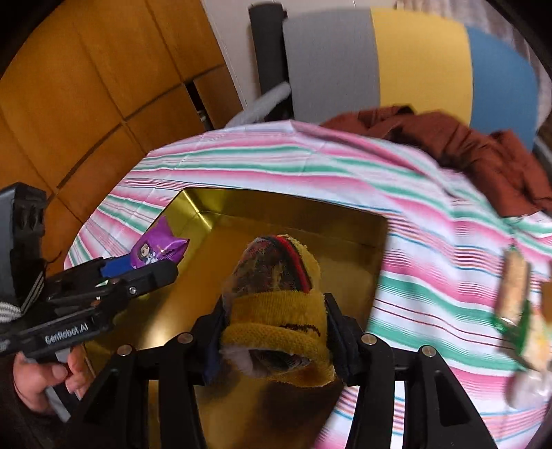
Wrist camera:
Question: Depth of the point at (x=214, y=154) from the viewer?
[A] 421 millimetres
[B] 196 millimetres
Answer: [A]

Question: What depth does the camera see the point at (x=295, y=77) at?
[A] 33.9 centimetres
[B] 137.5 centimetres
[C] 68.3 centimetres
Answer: [C]

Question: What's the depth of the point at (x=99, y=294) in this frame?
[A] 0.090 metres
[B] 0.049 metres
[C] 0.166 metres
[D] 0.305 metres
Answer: [A]

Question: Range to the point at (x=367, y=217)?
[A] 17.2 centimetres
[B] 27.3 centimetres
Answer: [A]

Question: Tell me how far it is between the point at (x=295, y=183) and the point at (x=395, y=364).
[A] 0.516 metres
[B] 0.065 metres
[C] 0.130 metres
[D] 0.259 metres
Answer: [D]

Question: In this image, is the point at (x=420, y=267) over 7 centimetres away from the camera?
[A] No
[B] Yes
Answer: [B]

